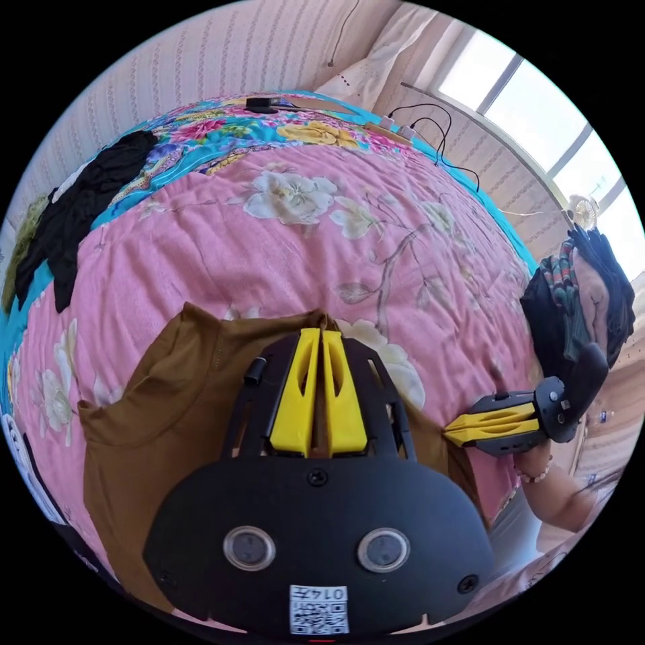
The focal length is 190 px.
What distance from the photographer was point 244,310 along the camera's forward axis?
0.539 ft

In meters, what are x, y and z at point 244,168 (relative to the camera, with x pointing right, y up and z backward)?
(-0.135, 0.266, -0.228)

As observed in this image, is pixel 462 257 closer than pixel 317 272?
No

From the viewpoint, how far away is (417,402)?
186 mm

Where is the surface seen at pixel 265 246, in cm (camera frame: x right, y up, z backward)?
(-6.5, 8.9, -18.6)

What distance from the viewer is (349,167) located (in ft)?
0.97

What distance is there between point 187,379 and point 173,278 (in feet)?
0.34

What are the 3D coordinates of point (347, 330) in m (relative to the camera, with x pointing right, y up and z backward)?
(0.022, -0.001, -0.189)

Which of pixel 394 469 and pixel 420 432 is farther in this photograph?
pixel 420 432

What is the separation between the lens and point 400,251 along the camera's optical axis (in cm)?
23.6

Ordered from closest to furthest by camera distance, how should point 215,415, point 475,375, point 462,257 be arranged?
1. point 215,415
2. point 475,375
3. point 462,257

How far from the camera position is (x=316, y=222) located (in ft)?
0.69

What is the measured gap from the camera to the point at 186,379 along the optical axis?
0.439ft

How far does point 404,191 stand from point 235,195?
321 millimetres

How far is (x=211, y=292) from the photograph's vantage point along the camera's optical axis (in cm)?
15.9

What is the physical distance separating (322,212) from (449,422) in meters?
0.31

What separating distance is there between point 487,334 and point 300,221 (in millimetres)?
333

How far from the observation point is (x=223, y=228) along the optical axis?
18.0 centimetres

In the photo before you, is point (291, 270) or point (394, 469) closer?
point (394, 469)

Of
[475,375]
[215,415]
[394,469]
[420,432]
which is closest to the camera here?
[394,469]

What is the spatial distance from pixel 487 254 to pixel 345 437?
52.8 cm

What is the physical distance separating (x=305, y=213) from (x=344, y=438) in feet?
0.79

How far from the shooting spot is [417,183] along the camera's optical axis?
342 millimetres
